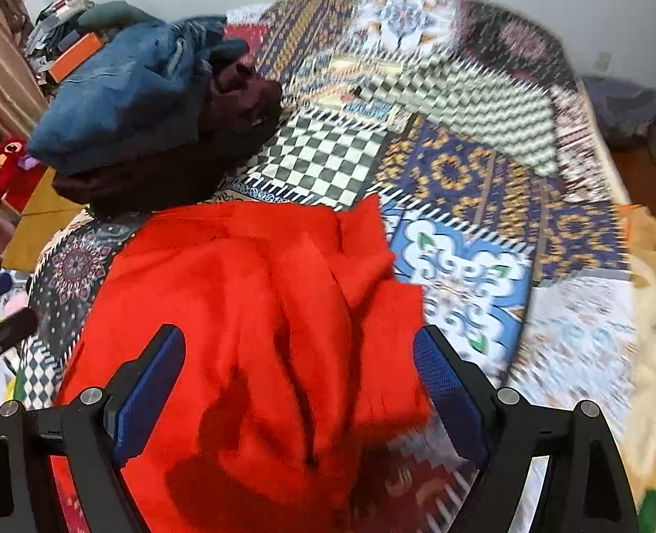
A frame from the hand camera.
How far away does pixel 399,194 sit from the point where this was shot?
29.7cm

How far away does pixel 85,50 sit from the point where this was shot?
85.9cm

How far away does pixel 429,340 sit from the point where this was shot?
10.1cm

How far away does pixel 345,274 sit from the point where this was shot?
19.5cm

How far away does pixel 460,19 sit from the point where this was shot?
41.3cm

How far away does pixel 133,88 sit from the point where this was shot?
19.7cm

